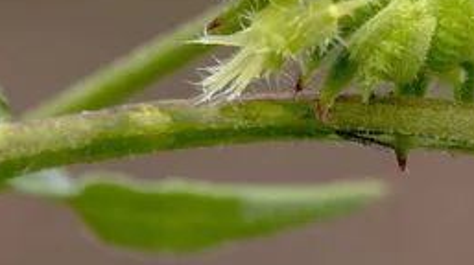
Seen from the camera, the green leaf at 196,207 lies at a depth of 8 cm.
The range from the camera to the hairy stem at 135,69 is 7 cm.
